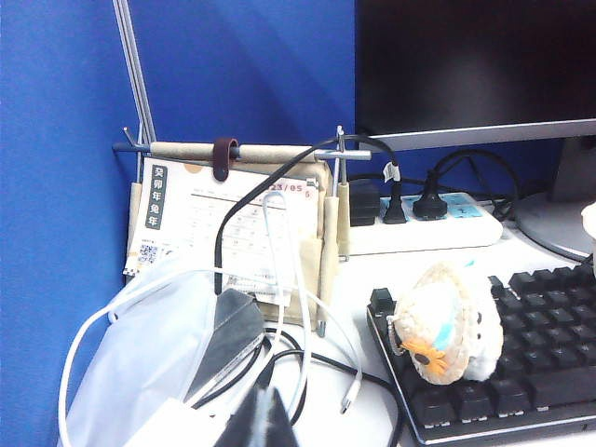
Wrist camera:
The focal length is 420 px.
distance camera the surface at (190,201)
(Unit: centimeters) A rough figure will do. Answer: About 39 centimeters.
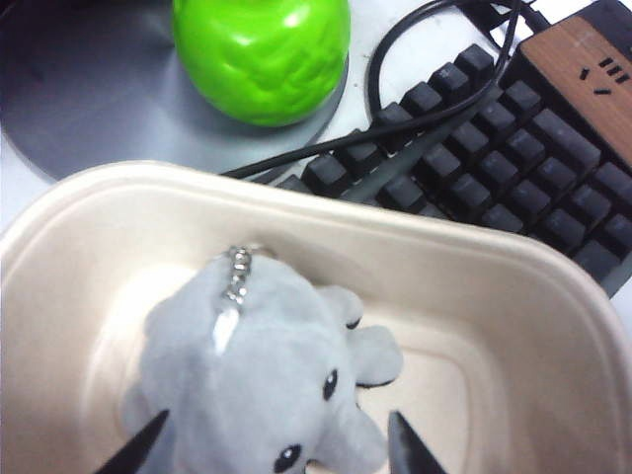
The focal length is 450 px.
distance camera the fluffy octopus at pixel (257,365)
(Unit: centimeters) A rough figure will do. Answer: About 11 centimeters.
